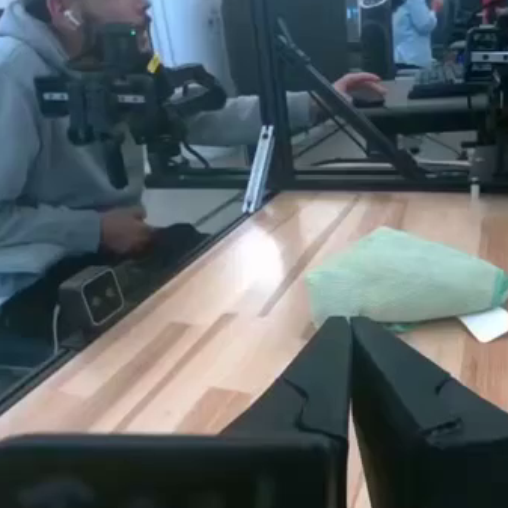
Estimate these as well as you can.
If this picture were projected onto a translucent screen, which side would the lime green towel at (404, 279) be on for someone watching from behind it: right or left?
Answer:
left
From the camera's view, which side of the white tag at (490, 323), left or right, is farther from the gripper?
Answer:
right
If this photo were cropped to just its right half, would most of the lime green towel at (404, 279) survive the crop?
Answer:
yes
To bring the white tag at (490, 323) and the gripper together by moving only the gripper, which way should it go in the camera view: right or left?
Answer:
right
